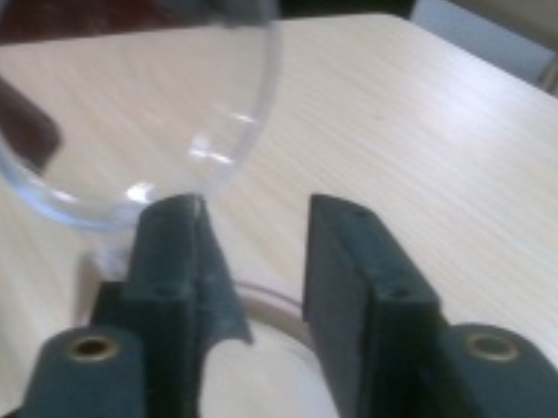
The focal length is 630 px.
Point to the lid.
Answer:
(123,59)

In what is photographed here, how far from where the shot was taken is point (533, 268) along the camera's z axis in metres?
0.37

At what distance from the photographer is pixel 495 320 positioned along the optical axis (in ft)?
1.07

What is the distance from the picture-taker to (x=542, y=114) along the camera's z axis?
0.55 meters

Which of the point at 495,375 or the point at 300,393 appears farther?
the point at 300,393

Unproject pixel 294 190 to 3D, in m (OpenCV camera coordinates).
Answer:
(0.008, -0.011, 0.385)

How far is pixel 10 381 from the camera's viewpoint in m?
0.23

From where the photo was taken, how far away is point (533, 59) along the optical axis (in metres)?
1.69

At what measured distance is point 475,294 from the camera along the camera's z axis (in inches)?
13.44

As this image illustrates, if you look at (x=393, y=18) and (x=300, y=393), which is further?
(x=393, y=18)

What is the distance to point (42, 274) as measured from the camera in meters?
0.28

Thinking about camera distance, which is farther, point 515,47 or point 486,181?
point 515,47

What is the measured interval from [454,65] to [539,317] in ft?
1.08

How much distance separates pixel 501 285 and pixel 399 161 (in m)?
0.12

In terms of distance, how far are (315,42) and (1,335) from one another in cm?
41.8

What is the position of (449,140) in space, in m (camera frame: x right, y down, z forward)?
(0.121, -0.050, 0.478)

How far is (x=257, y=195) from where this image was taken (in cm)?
37.3

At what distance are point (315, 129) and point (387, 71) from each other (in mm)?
143
